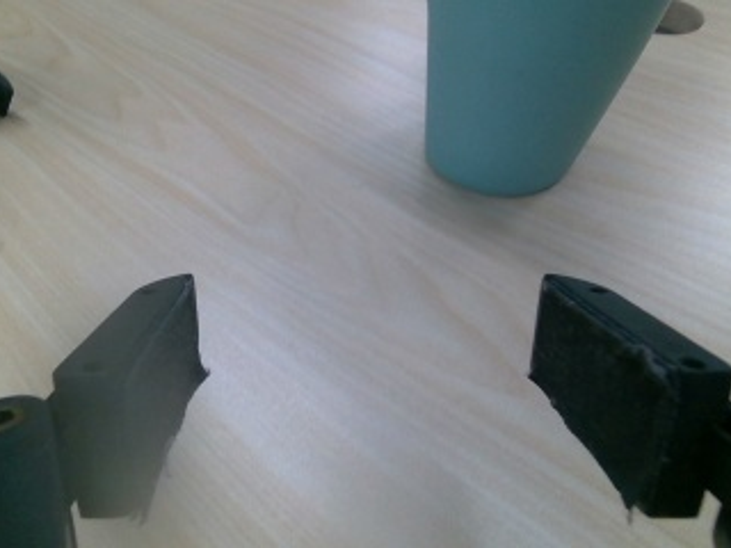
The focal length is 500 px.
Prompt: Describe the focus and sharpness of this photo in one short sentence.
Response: The photo is somewhat soft and grainy, with little fine detail.

Prompt: Taking the cup seen at (528, 87) as the reference, how far behind it is the surface at (725, 26) in depth?
Response: Around 0.139 m, I think.

Prompt: In this picture, how far from the camera is the surface at (453, 492)?
Response: I'd say 0.153 m.

Prompt: Can you see whether the surface at (588, 526) or the surface at (17, 291) is farther from the camera?
Response: The surface at (17, 291) lies farther out.

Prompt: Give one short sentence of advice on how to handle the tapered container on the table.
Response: Grip it gently around its sides and keep it upright in case there is something inside.

Prompt: Say whether the surface at (256, 457) sits closer to the lens than the surface at (51, 211) does.
Response: Yes.

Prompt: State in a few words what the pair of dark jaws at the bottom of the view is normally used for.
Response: Gripping and picking up objects

